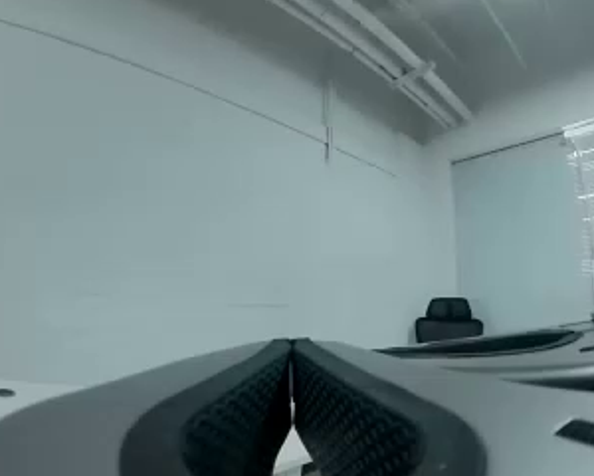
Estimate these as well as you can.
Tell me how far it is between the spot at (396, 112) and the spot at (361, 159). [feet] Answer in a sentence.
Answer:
I'd say 2.8 ft.
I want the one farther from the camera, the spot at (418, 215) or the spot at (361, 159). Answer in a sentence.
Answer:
I'd go with the spot at (418, 215).
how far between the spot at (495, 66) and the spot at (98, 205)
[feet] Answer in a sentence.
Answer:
I'd say 10.5 ft.
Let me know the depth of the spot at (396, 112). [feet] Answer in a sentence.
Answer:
Its depth is about 8.4 ft.
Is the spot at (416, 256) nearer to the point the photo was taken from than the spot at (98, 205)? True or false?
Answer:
false
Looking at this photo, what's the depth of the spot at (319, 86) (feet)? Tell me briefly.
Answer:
Approximately 6.4 ft.
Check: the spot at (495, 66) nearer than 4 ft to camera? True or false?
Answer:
false
